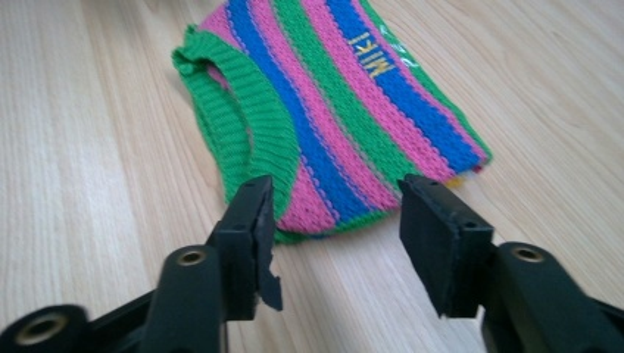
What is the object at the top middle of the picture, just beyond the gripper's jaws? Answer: It is a striped knitted item, which looks like a small garment or a hat.
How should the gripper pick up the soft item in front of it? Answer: Pinch a fold and lift gently
Please report the distance between the lens and the green ribbed neckline at 243,124. Answer: 172 millimeters
For this image, determine the depth of the point at 83,43. Answer: 193 millimeters
So how far away from us is the point at 527,236 in this picture? Answer: 171 millimeters
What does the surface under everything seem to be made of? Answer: Light wood or wood-look laminate
